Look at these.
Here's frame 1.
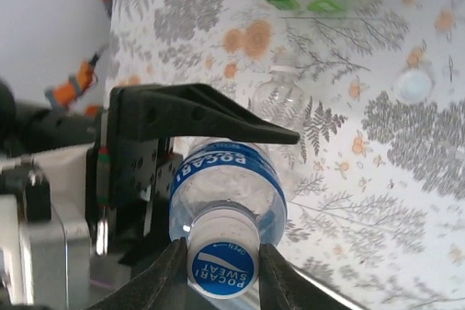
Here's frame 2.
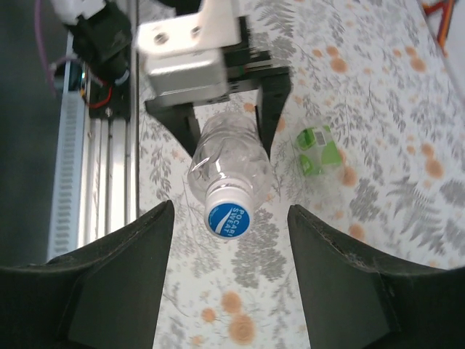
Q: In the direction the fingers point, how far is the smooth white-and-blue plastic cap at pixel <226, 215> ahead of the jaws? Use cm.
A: 0.7 centimeters.
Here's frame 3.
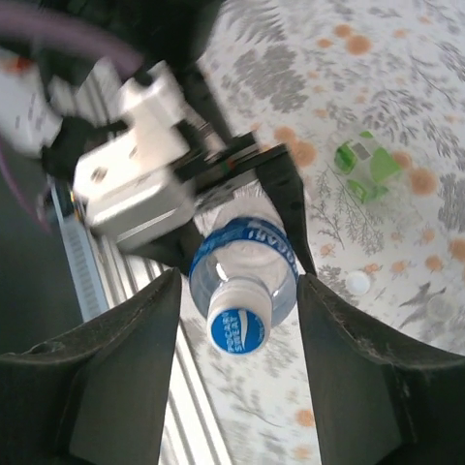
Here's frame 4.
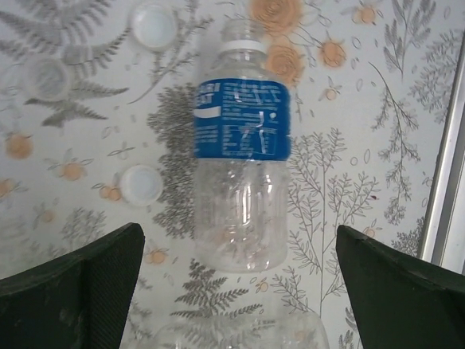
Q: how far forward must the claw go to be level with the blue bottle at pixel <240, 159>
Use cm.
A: 5.3 centimeters.
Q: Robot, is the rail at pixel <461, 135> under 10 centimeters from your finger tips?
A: Nope.
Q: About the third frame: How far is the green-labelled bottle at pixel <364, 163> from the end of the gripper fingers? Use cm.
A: 38.7 centimeters.
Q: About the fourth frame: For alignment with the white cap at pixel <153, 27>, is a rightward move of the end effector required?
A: Nope.
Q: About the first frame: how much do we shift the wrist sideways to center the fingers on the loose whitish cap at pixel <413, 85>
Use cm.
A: Right 17.6 centimeters.
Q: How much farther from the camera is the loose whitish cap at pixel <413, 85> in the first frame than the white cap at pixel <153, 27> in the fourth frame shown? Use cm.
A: 11.2 centimeters.
